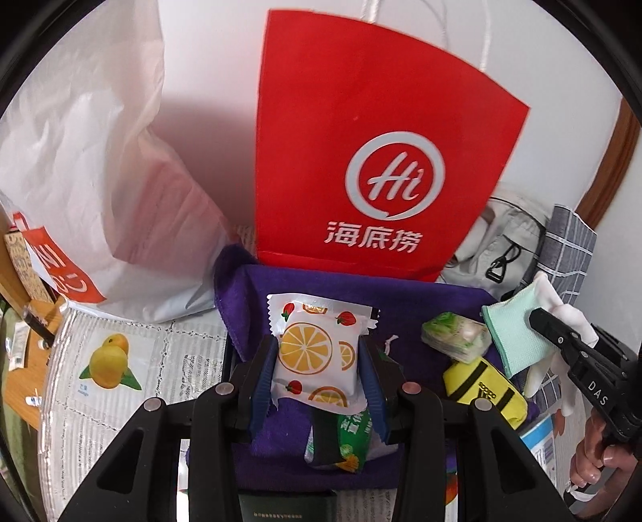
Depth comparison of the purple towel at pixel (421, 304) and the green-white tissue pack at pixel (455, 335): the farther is the purple towel.
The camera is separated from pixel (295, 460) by 7 inches.
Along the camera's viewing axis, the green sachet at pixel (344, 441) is 7 inches out.
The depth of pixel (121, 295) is 6 inches.
